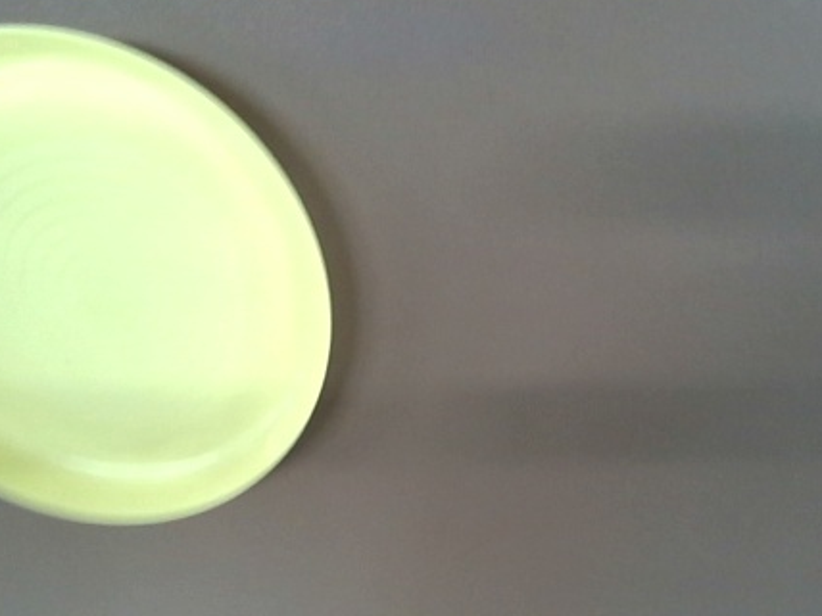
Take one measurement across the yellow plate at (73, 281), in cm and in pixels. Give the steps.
True size ≈ 18.4 cm
Edge pixels: (74, 33), (74, 519)
Apparent size = 519 − 33 = 486 px
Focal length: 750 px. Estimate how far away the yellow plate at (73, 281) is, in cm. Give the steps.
Distance = focal length × true size / apparent size = 750 × 18.4 / 486 = 28.4 cm
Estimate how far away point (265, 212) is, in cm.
26.2
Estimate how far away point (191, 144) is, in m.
0.254
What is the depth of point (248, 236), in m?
0.267
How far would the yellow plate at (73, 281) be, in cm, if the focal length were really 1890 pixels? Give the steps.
Distance = focal length × true size / apparent size = 1890 × 18.4 / 486 = 71.6 cm
